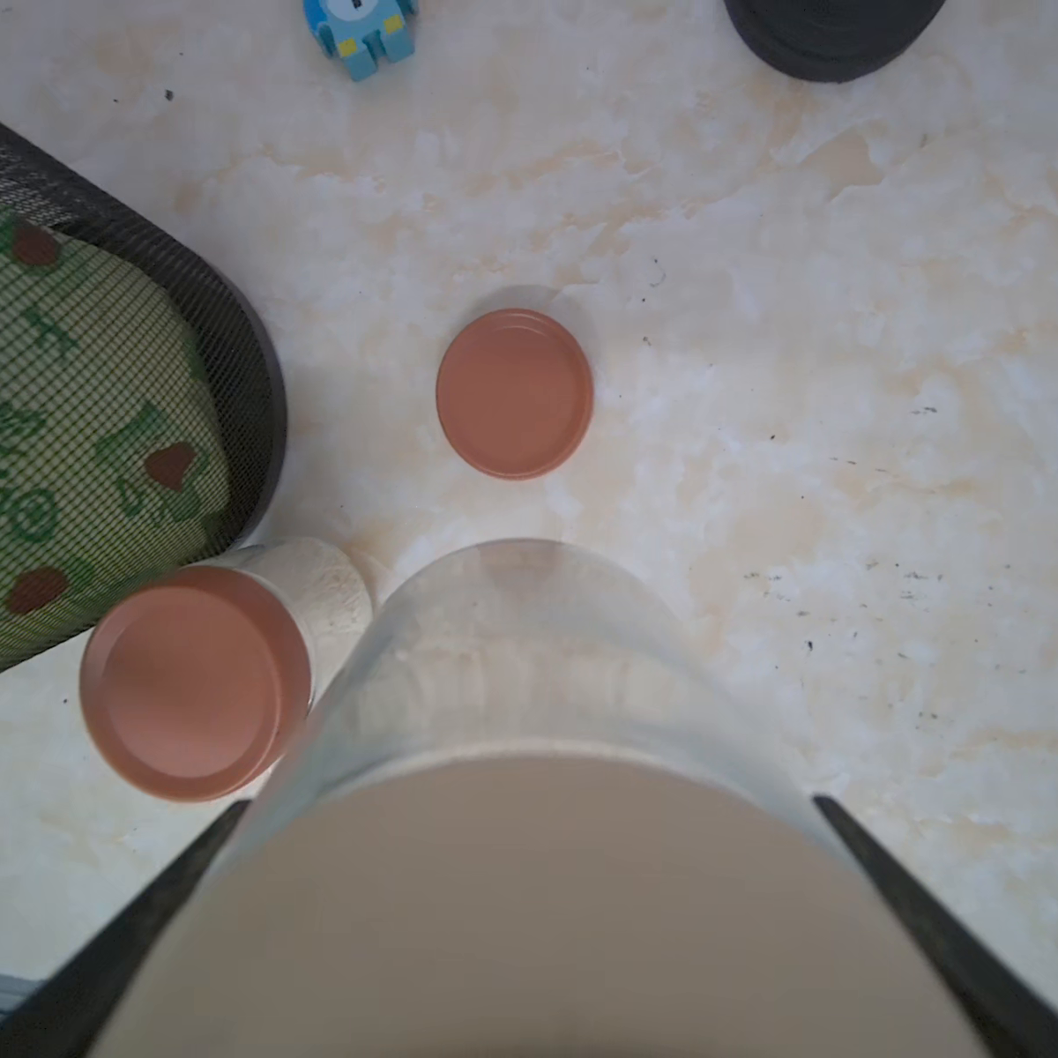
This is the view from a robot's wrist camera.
Prompt: If the blue owl block at pixel (375, 38) is nudged a bit to the right in the camera view, does the horizontal gap between it and the reddish-brown lid at pixel (192, 674) shrink?
Response: no

Prompt: Sliding the blue owl block at pixel (375, 38) straight sideways in the image until it meets the reddish-brown lid at pixel (192, 674), which direction would it travel: right or left?
Response: left

Prompt: Using top-left origin pixel coordinates, which of the blue owl block at pixel (375, 38) or the reddish-brown lid at pixel (192, 674) has the maximum vertical coordinate?
Response: the reddish-brown lid

